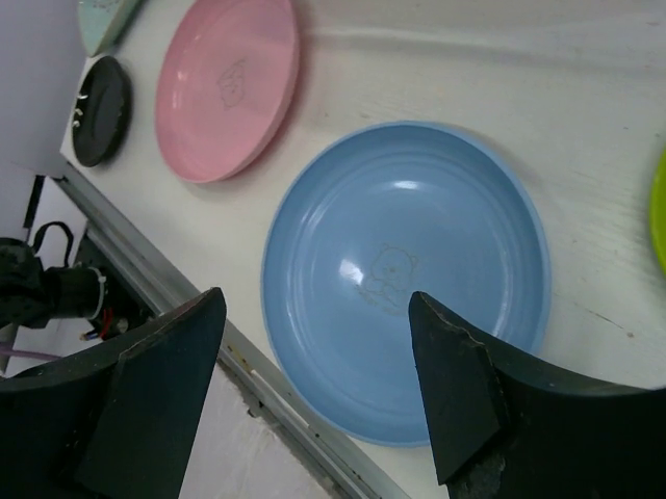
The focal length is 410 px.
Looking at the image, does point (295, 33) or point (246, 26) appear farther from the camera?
point (246, 26)

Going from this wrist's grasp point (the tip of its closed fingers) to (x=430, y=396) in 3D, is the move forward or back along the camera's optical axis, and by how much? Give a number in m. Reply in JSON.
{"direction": "back", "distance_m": 0.030}

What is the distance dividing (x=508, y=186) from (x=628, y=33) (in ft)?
0.314

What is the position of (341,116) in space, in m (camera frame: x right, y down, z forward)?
(0.007, -0.107, 0.314)

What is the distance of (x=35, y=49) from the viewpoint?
612 millimetres

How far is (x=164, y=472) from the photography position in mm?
98

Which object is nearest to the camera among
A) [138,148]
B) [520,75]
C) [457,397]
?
[457,397]

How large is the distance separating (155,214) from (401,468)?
372 millimetres

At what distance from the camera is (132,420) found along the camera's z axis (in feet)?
0.269

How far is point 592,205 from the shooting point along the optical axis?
21.0 centimetres

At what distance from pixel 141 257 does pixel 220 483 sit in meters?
0.271

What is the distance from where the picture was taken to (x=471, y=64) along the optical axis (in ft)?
0.835

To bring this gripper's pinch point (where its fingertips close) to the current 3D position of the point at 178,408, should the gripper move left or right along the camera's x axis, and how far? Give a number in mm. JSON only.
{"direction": "left", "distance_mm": 34}

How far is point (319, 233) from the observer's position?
0.311 metres

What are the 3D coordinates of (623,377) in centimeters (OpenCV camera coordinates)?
(14.1, 6.0, 19.6)

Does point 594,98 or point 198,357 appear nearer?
point 198,357

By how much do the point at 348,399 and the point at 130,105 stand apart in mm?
471

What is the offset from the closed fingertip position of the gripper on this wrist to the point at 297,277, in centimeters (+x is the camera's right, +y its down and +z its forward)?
(-2.2, 0.0, 16.7)

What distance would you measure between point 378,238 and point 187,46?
326 millimetres

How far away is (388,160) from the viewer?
0.909 ft

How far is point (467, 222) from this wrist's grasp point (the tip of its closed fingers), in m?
0.135

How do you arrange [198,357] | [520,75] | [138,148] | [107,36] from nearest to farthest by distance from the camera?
[198,357] → [520,75] → [138,148] → [107,36]

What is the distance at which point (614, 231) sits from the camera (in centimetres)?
20.3

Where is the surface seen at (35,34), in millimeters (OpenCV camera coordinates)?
(-445, -331, 604)

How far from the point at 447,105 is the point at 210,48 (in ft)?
0.950

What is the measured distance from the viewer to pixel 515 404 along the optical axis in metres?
0.064

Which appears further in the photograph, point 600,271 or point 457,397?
point 600,271
